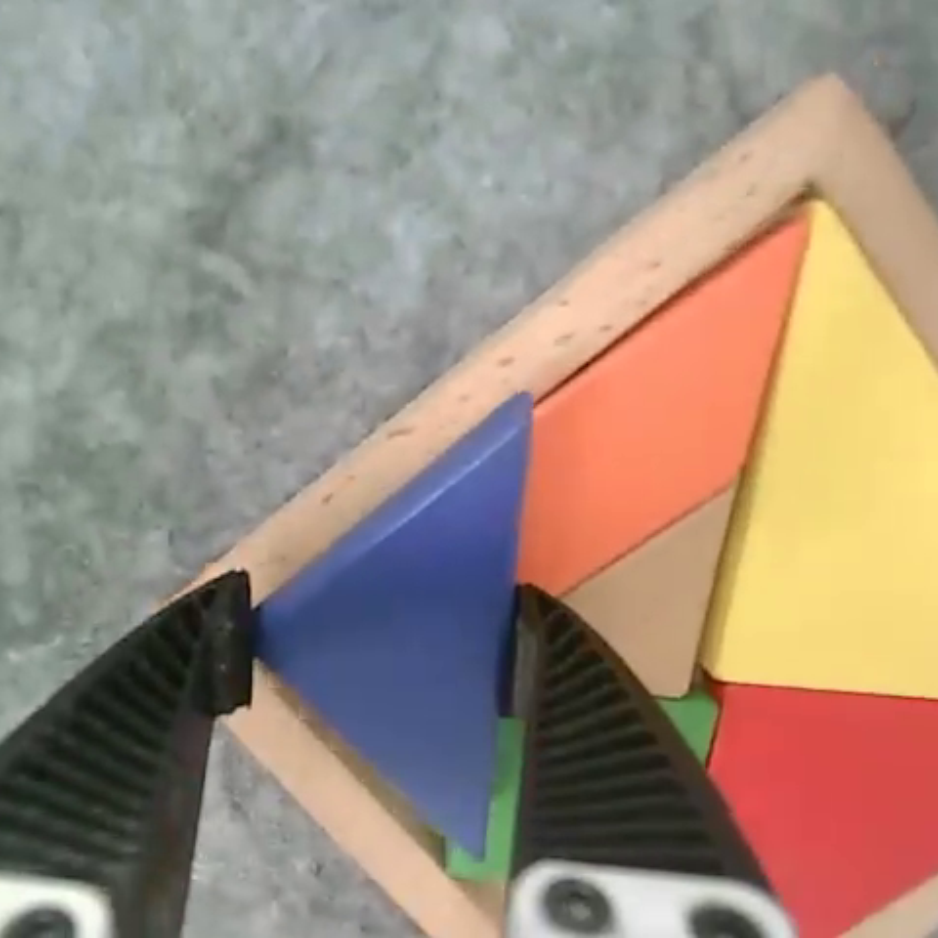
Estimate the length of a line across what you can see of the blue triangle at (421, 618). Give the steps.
True size ≈ 3.6 cm
Edge pixels: (260, 604), (513, 626)
Apparent size = √((513 − 260)² + (626 − 604)²) = 254 px
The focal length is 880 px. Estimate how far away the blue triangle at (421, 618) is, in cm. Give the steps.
Depth = focal length × true size / apparent size = 880 × 3.6 / 254 = 12.5 cm
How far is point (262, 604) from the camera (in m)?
0.124
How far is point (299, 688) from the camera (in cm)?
12.6
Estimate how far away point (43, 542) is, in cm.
14.2
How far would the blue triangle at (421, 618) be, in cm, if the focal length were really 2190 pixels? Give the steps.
Depth = focal length × true size / apparent size = 2190 × 3.6 / 254 = 31.0 cm
